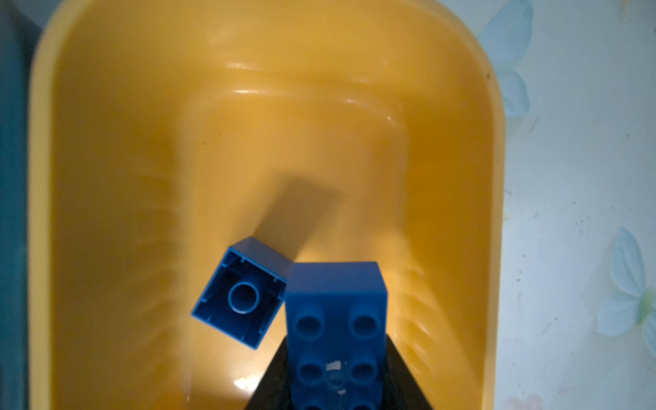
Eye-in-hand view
Q1. In the direction the gripper is pointing, how far off is the yellow tub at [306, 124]?
[A] 0.892 m [B] 0.089 m [C] 0.413 m [D] 0.192 m
A1. B

Q2. In the direction the gripper is pointing, how far off is the small blue brick at [237, 305]?
A2. 0.011 m

Q3. Could you tell me the side and height adjustment to line the gripper up with the small blue brick at [237, 305]?
[A] left: 0.040 m; up: 0.009 m [B] right: 0.040 m; up: 0.009 m
A3. A

Q4. How much do the fingers need to go left or right to get in line with the yellow tub?
A4. left: 0.015 m

